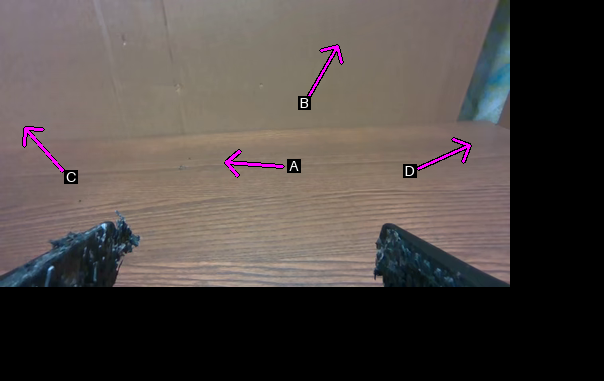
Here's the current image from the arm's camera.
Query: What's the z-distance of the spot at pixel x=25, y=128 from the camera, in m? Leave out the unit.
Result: 0.647
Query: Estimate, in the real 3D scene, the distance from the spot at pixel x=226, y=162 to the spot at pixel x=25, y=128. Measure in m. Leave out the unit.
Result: 0.547
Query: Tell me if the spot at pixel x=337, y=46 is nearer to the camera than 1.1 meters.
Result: yes
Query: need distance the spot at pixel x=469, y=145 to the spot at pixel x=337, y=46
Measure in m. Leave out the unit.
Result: 0.329
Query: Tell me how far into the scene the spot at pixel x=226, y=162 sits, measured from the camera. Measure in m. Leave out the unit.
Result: 0.505
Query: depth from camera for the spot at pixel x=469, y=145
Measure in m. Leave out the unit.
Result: 0.509
